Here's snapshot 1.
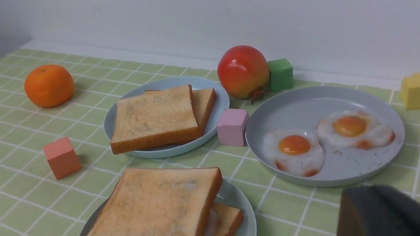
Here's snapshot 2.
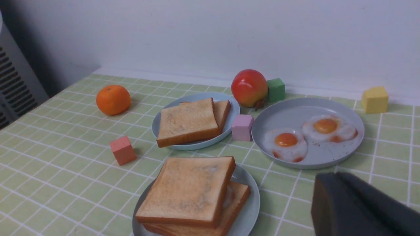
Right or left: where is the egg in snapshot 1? right
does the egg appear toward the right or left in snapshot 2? right
